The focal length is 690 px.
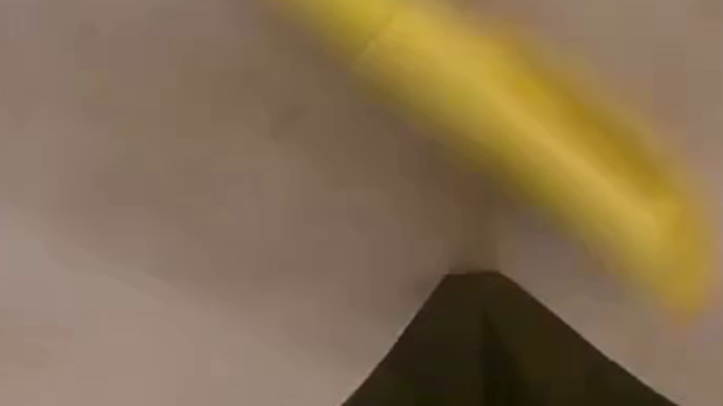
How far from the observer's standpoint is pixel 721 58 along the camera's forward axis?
0.101m

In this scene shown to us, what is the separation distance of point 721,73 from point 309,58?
63 mm

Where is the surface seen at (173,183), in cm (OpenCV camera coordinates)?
(-2.8, -0.3, 10.7)

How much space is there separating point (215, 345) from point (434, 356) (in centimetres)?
5.6

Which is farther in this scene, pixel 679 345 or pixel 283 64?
pixel 679 345

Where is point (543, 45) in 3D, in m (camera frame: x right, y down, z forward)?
(0.027, -0.023, 0.098)

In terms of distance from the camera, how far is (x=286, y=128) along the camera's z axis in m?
0.103

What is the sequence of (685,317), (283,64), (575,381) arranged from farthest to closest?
(685,317)
(283,64)
(575,381)

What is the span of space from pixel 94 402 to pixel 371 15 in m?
0.084

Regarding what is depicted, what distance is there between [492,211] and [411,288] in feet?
0.062

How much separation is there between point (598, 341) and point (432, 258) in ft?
0.116

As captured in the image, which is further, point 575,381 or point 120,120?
point 120,120

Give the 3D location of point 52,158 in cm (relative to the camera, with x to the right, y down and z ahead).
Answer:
(-4.5, -0.7, 10.4)

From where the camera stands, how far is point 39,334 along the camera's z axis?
11.8 centimetres

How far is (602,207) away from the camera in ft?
0.350

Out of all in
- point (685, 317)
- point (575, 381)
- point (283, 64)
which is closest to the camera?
point (575, 381)

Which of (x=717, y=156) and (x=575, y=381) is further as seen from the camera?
(x=717, y=156)

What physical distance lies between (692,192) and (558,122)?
0.028 meters

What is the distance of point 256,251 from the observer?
112 mm

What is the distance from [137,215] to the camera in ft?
0.357

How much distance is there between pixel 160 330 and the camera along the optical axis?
0.119 metres

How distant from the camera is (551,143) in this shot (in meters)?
0.103

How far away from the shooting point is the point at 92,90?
100mm
